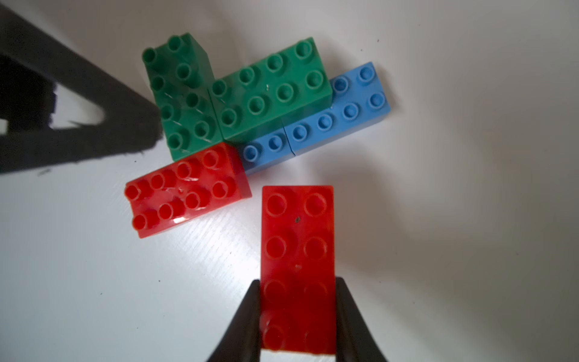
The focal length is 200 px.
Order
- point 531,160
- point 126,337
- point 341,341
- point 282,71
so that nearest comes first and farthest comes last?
point 341,341 < point 282,71 < point 531,160 < point 126,337

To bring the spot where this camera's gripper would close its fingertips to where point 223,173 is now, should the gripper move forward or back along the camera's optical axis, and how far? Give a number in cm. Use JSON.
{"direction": "forward", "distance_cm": 2.0}

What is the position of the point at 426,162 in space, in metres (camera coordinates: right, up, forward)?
(0.091, 0.010, 0.137)

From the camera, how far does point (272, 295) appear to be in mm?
81

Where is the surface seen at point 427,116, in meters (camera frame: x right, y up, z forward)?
(0.092, 0.039, 0.138)

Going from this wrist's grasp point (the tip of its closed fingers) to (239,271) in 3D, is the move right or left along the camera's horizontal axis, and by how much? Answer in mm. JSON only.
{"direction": "left", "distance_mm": 38}

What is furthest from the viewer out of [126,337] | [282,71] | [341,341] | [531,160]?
[126,337]

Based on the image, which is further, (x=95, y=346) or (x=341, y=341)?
(x=95, y=346)

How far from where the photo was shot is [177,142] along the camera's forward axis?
119mm

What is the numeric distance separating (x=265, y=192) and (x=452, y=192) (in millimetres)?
129

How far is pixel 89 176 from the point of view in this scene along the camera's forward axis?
0.516ft

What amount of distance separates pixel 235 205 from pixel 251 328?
87 mm

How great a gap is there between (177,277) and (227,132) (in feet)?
0.364

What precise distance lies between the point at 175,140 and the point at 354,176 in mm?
115

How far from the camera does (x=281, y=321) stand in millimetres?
79

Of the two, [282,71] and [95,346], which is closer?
[282,71]

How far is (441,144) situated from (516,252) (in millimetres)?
80

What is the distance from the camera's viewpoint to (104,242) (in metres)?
0.156

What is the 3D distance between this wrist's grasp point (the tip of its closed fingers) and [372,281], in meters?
0.071

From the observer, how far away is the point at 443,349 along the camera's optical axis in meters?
0.134

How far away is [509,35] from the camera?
0.136 m

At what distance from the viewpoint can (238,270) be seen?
0.147 meters

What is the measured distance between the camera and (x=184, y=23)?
15.5 centimetres

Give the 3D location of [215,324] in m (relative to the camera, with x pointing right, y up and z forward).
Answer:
(-0.056, -0.099, 0.147)

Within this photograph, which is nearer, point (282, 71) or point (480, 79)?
point (282, 71)

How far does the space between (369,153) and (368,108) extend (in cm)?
3.0

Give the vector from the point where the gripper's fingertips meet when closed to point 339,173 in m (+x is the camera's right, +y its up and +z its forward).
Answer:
(0.032, 0.054, 0.047)
